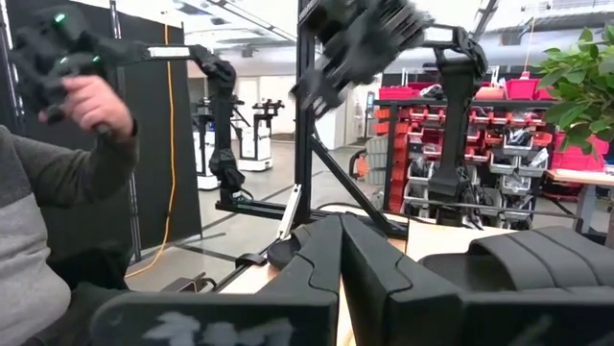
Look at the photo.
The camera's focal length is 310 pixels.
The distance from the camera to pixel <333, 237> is 0.08 meters.
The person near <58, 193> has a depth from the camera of 0.60 meters.
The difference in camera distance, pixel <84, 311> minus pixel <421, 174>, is -1.46 meters.
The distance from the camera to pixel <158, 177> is 2.14 meters.
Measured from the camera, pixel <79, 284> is 0.83 meters away.
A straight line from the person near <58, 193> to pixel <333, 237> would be 0.72 meters long.
